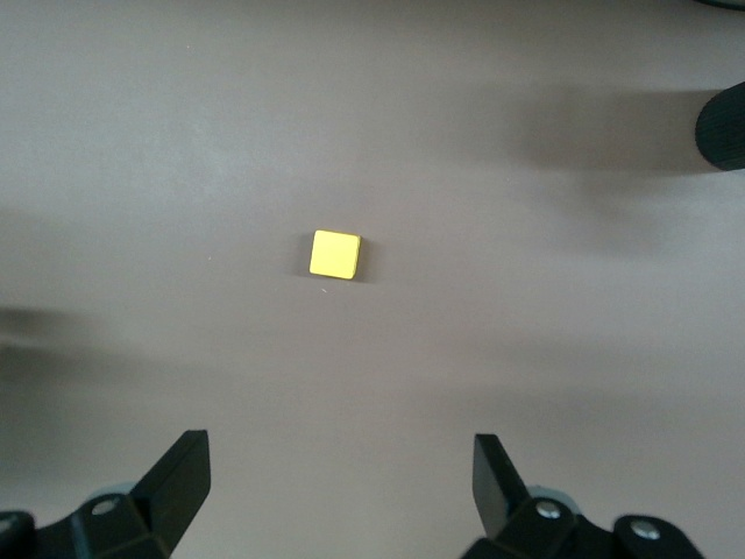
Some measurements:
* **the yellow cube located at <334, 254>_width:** 5.2 centimetres
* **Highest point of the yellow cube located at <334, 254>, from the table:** 5.0 centimetres
